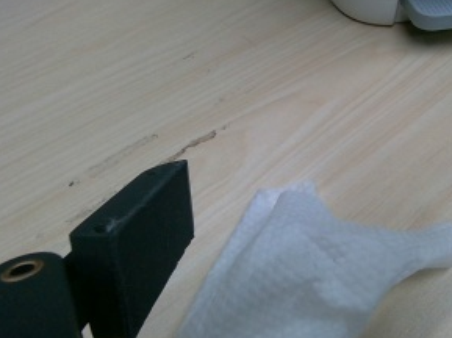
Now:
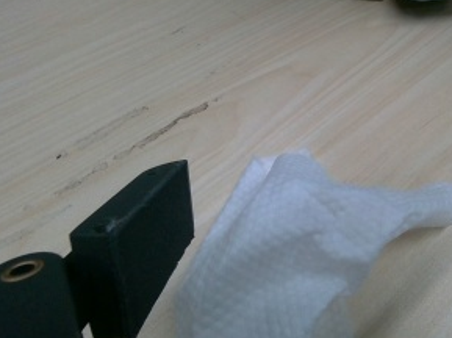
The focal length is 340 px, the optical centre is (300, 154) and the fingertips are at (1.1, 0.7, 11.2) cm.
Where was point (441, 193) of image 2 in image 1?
[445, 235]
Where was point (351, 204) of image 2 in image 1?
[351, 250]
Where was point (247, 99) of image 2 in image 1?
[255, 128]
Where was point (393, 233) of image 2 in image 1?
[393, 281]
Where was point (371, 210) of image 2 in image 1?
[371, 257]
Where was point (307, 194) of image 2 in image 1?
[307, 239]
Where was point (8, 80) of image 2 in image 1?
[27, 106]
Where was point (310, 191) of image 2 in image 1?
[310, 236]
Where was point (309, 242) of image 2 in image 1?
[308, 289]
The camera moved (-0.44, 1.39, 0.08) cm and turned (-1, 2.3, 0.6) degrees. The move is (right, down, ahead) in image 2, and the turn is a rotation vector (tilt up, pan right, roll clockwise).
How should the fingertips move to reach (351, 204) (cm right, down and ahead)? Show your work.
Same point in image 1: (351, 250)
Lens distortion: small
Corrected for the turn = (351, 250) rotated by (1, -2.3, -0.6) degrees = (338, 243)
Parallax in y = 243 − 204 = 39 px
Pixels from centre = 243 − 154 = 89 px
Depth = (focal length × move down − pixels from centre × move ahead) / parallax = (340 × 1.39 − 89 × 0.08) / 39 = (472.6 − 7.12) / 39 = 465.48 / 39 = 11.9 cm
Right of the camera = (x − centre x) × depth / focal length = (351 − 300) × 11.9 / 340 = 1.8 cm
Down from the camera = (y − centre y) × depth / focal length = (204 − 154) × 11.9 / 340 = 1.8 cm
Offset = (right, down, depth) − fingertips = (1.8, 1.8, 11.9) − (1.1, 0.7, 11.2) = (0.7, 1.1, 0.7) cm
Between the fingers? maybe
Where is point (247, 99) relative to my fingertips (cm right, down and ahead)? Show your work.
Same point in image 1: (255, 128)
Lens distortion: small
Corrected for the turn = (255, 128) rotated by (1, -2.3, -0.6) degrees = (241, 122)
Parallax in y = 122 − 99 = 23 px
Pixels from centre = 122 − 154 = -32 px
Depth = (focal length × move down − pixels from centre × move ahead) / parallax = (340 × 1.39 − (-32) × 0.08) / 23 = (472.6 − (-2.56)) / 23 = 475.16 / 23 = 20.7 cm
Right of the camera = (x − centre x) × depth / focal length = (247 − 300) × 20.7 / 340 = -3.2 cm
Down from the camera = (y − centre y) × depth / focal length = (99 − 154) × 20.7 / 340 = -3.3 cm
Offset = (right, down, depth) − fingertips = (-3.2, -3.3, 20.7) − (1.1, 0.7, 11.2) = (-4.3, -4.0, 9.5) cm
Between the fingers? no
